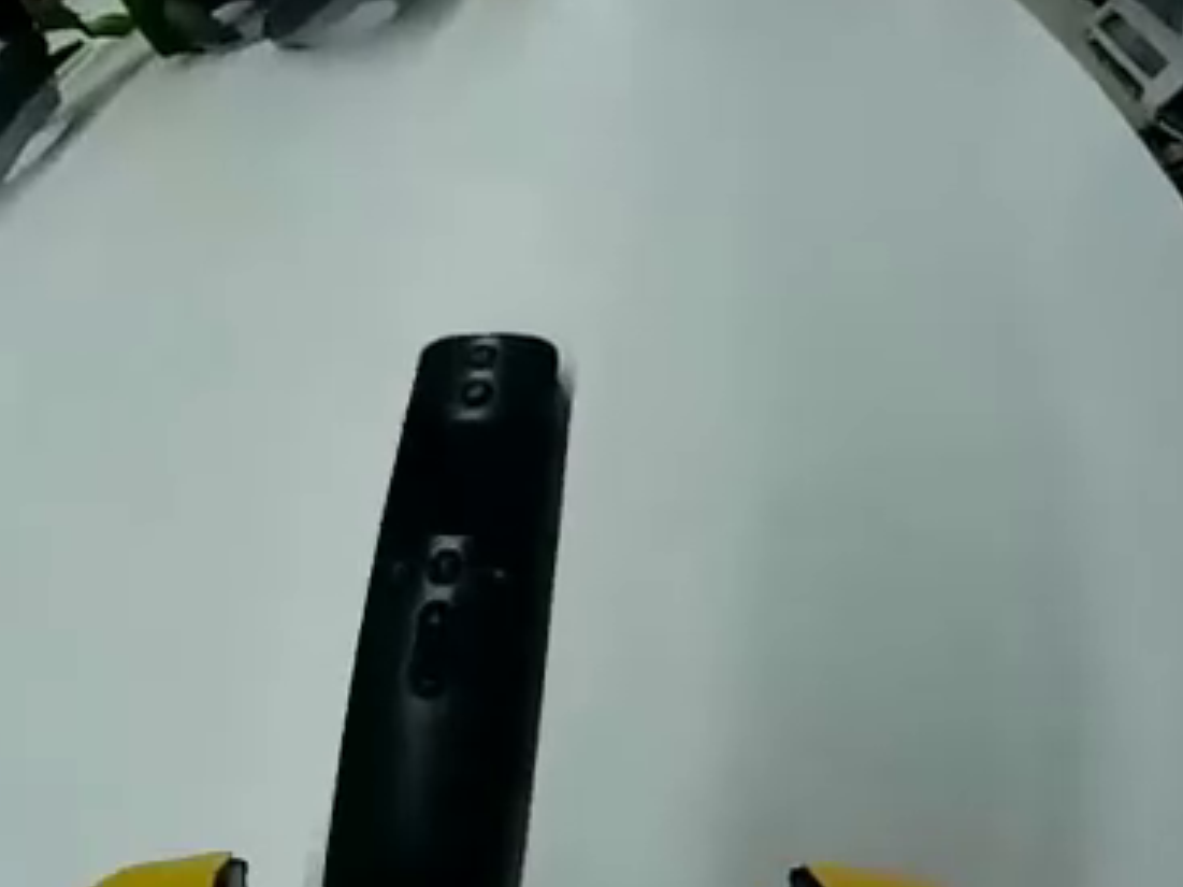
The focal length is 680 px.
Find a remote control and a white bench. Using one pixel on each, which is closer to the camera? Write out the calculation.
Remote control: at (452, 653), depth ≈ 14.6 cm
White bench: at (910, 349), depth ≈ 18.0 cm
Comparison: 14.6 < 18.0
Answer: remote control
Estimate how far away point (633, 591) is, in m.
0.160
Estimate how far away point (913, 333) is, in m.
0.183
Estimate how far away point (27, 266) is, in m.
0.254
